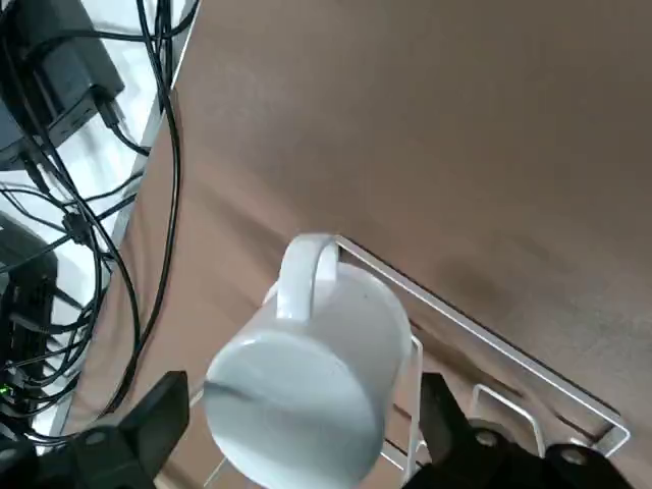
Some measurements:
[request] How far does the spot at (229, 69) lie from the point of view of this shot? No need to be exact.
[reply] about 29 cm
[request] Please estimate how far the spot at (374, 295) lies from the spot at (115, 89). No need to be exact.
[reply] about 29 cm
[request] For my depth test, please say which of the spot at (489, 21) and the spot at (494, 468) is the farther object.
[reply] the spot at (489, 21)
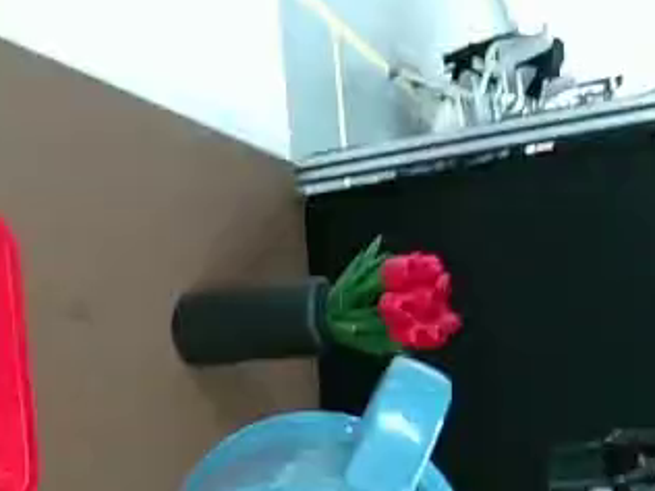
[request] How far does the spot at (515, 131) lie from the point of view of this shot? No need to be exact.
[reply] about 126 cm
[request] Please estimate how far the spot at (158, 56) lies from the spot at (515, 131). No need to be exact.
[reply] about 55 cm
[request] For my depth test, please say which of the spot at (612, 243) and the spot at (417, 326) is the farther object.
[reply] the spot at (612, 243)
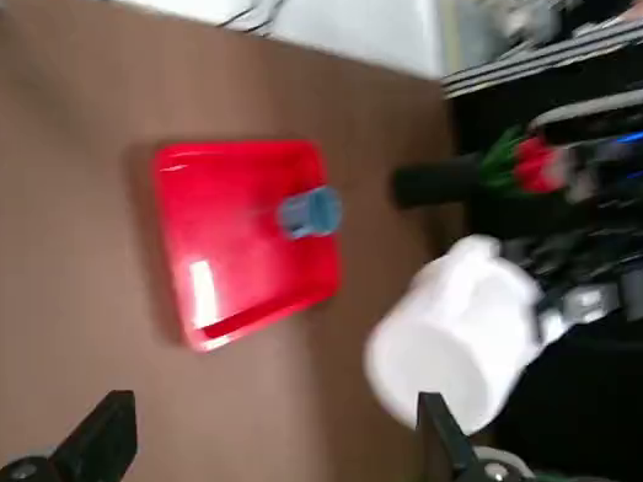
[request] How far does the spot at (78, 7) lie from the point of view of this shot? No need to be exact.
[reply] about 53 cm
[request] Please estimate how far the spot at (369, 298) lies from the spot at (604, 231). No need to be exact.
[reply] about 60 cm
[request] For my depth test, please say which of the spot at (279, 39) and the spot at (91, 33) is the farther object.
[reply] the spot at (279, 39)
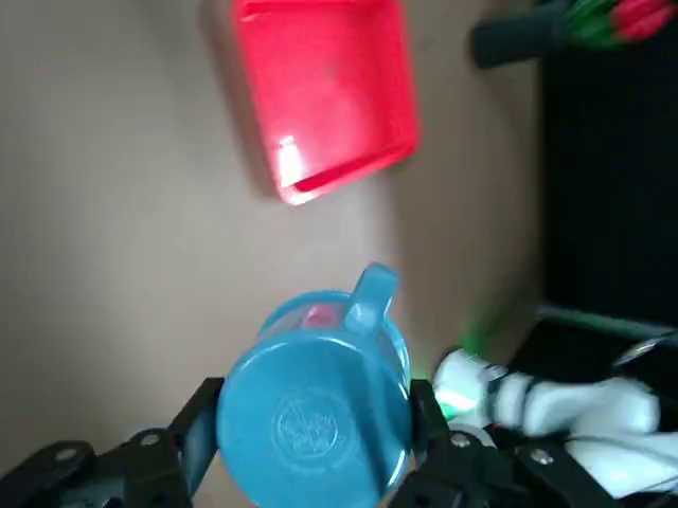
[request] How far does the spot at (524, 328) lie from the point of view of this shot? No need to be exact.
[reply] about 135 cm
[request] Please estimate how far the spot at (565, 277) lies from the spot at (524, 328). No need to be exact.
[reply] about 21 cm
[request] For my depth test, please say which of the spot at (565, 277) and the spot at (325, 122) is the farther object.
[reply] the spot at (565, 277)
